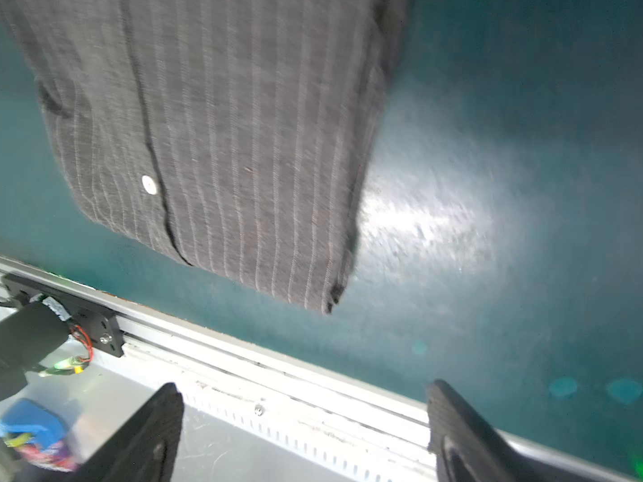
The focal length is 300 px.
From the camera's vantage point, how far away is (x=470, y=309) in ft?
0.660

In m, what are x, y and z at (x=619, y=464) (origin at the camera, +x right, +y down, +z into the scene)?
(0.190, 0.134, 0.219)

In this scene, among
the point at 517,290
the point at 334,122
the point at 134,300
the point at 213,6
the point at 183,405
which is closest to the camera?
the point at 183,405

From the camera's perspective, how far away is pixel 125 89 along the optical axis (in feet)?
0.485

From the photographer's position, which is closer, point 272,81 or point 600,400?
point 272,81

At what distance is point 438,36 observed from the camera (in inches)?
5.55

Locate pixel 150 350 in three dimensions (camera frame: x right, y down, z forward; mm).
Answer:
(-209, 125, 355)

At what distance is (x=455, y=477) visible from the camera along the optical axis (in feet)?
0.277

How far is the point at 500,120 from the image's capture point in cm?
15.0

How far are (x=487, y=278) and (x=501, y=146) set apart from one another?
0.237 ft

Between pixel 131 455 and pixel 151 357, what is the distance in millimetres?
347

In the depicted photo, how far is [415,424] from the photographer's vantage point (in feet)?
0.870

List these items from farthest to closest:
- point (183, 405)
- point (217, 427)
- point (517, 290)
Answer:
1. point (217, 427)
2. point (517, 290)
3. point (183, 405)

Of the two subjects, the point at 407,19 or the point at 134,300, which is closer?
the point at 407,19

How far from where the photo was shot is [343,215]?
19.3cm

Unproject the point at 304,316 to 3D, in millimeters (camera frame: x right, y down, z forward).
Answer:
(-15, 57, 249)

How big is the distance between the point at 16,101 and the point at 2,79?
1.8 centimetres

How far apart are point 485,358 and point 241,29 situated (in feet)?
0.758

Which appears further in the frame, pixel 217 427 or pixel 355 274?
pixel 217 427

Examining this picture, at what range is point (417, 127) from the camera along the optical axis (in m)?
0.161

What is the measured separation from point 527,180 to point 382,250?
0.082 metres

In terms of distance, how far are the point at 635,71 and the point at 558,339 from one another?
0.438ft

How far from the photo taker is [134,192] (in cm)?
19.9
